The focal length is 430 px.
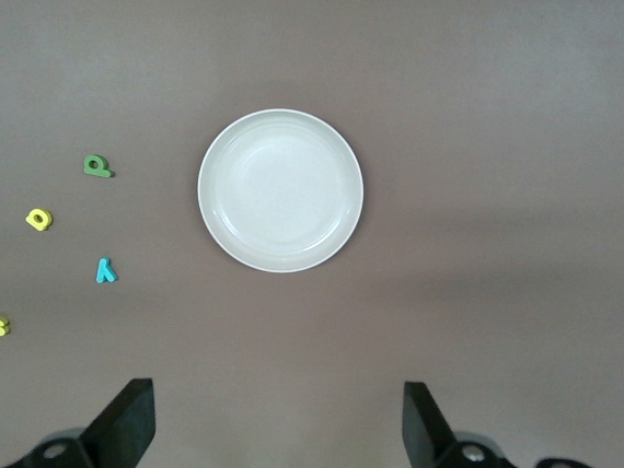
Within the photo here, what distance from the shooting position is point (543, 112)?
512 millimetres

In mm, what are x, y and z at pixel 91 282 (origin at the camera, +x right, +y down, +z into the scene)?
(-295, 65, 562)

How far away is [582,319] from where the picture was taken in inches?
22.79

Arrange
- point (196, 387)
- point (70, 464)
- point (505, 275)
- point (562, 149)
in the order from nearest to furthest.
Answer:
point (70, 464)
point (562, 149)
point (505, 275)
point (196, 387)

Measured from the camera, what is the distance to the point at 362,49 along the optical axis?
49.3cm

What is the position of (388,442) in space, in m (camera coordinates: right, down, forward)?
(0.113, 0.311, 0.626)

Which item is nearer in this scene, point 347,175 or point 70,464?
point 70,464

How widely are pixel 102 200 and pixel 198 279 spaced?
0.515 feet

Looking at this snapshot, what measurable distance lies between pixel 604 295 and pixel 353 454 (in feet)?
1.383

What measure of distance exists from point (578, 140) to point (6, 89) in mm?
697

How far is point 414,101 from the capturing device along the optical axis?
1.666 feet

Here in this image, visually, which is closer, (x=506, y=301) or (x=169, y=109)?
(x=169, y=109)

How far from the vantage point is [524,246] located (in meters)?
0.553

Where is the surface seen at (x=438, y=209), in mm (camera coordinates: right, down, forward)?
(161, -31, 540)

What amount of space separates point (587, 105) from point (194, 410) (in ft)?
2.166

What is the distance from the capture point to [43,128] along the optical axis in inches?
20.15

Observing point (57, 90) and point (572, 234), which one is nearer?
point (57, 90)

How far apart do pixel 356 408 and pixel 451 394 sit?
13.9cm

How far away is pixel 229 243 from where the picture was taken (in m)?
0.532

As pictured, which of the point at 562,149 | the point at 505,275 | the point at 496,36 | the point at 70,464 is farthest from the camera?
the point at 505,275

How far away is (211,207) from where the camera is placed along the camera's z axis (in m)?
0.522

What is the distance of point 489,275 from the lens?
56.2 centimetres

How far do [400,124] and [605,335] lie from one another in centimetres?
41.4
